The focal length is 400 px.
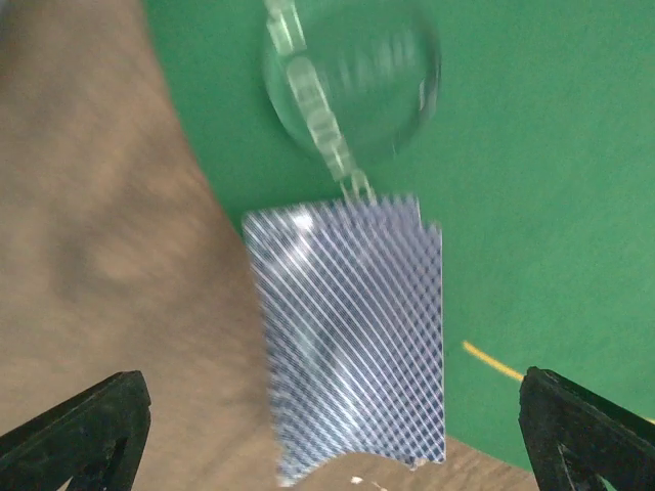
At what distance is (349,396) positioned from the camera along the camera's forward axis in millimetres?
138

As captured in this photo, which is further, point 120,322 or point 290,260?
point 120,322

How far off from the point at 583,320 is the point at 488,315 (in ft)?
0.125

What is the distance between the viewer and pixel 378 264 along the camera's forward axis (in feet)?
0.436

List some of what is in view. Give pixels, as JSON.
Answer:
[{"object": "clear disc", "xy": [353, 86]}]

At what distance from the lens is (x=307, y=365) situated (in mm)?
136

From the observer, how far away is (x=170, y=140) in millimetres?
151

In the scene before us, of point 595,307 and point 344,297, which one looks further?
point 595,307

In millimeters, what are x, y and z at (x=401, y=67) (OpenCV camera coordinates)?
(25, -64, 141)

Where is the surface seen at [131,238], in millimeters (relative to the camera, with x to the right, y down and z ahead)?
(-79, -4, 158)

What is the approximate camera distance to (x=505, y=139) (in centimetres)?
14.6

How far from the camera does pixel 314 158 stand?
0.148 meters

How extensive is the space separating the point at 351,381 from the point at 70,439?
0.088 meters

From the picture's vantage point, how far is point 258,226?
129 mm

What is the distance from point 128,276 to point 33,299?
0.042 m

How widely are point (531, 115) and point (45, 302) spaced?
20.5cm

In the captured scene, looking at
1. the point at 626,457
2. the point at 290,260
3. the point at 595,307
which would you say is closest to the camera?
the point at 626,457

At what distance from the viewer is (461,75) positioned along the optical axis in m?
0.142
